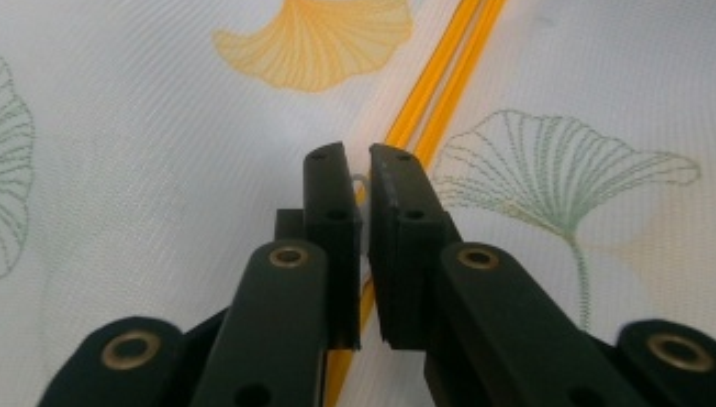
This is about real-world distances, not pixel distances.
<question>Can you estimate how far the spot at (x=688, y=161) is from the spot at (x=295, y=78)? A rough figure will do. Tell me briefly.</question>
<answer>Best guess: 10 centimetres.</answer>
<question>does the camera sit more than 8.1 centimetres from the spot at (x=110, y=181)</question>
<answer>Yes.</answer>
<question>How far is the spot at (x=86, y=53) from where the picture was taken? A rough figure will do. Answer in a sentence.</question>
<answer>Its depth is about 12 centimetres.</answer>
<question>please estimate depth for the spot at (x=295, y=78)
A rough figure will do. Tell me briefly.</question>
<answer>Around 12 centimetres.</answer>
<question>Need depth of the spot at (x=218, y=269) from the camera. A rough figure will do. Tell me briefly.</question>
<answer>Roughly 10 centimetres.</answer>
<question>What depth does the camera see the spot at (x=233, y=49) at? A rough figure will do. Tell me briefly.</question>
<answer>12 centimetres from the camera.</answer>
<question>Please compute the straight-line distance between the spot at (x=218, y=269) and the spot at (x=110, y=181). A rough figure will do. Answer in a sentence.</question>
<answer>They're about 3 centimetres apart.</answer>
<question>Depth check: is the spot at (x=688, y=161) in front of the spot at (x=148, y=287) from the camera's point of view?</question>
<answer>No.</answer>
